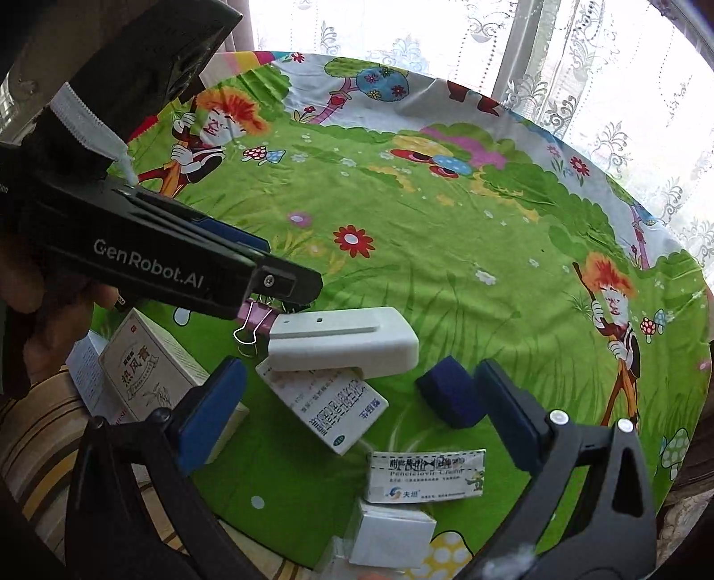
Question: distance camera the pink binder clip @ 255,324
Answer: about 0.174 meters

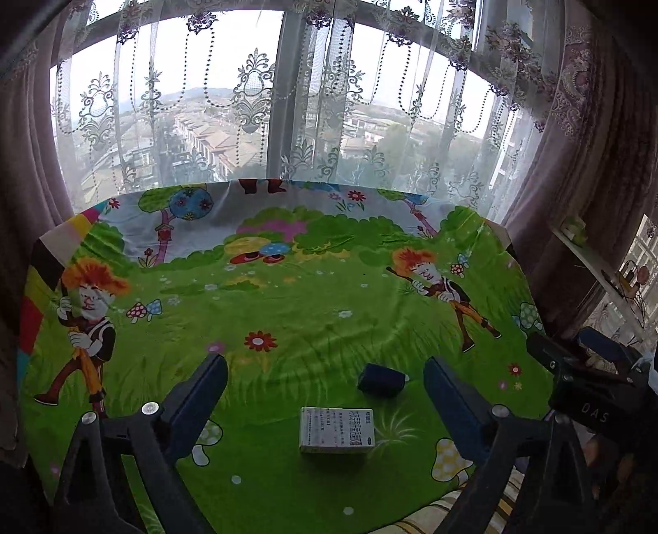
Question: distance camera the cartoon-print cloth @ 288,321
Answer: about 0.344 meters

